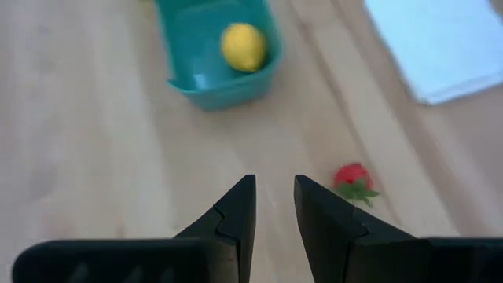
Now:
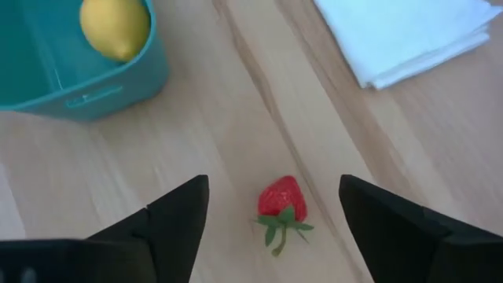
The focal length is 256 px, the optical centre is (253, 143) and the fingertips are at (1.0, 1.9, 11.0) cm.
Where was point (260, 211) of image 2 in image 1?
[336, 182]
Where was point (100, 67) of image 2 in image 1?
[222, 74]
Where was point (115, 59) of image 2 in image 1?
[240, 68]
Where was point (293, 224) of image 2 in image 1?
[363, 192]
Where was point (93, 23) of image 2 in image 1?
[231, 44]
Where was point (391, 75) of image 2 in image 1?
[442, 95]
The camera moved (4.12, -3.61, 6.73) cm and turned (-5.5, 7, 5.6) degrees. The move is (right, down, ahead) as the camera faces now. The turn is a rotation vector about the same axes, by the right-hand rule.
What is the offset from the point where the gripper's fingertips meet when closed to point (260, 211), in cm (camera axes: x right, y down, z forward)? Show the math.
Same point in image 1: (336, 182)
Lens distortion: small
Without the rotation = (336, 182) rotated by (5.5, -7, -5.6) degrees = (304, 150)
Shift in y = 150 - 211 = -61 px
Pixels from centre = 150 - 143 = 7 px
Depth = (focal length × move down - pixels from centre × move ahead) / shift = (256 × (-3.61) - 7 × 6.73) / (-61) = (-924.16 - 47.11) / (-61) = -971.27 / (-61) = 15.9 cm
Right of the camera = (x - centre x) × depth / focal length = (260 - 253) × 15.9 / 256 = 0.4 cm
Down from the camera = (y - centre y) × depth / focal length = (211 - 143) × 15.9 / 256 = 4.2 cm
Offset = (right, down, depth) - fingertips = (0.4, 4.2, 15.9) - (1.0, 1.9, 11.0) = (-0.6, 2.3, 4.9) cm
Between the fingers? no
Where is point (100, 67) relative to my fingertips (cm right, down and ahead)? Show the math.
Same point in image 1: (222, 74)
Lens distortion: small
Without the rotation = (222, 74) rotated by (5.5, -7, -5.6) degrees = (180, 50)
Shift in x = 180 - 100 = 80 px
Pixels from centre = 180 - 253 = -73 px
Depth = (focal length × move right - pixels from centre × move ahead) / shift = (256 × 4.12 - (-73) × 6.73) / 80 = (1054.72 - (-491.29)) / 80 = 1546.01 / 80 = 19.3 cm
Right of the camera ≈ -11.7 cm
Down from the camera ≈ -5.8 cm
Offset = (right, down, depth) - fingertips = (-11.7, -5.8, 19.3) - (1.0, 1.9, 11.0) = (-12.7, -7.7, 8.3) cm
Between the fingers? no
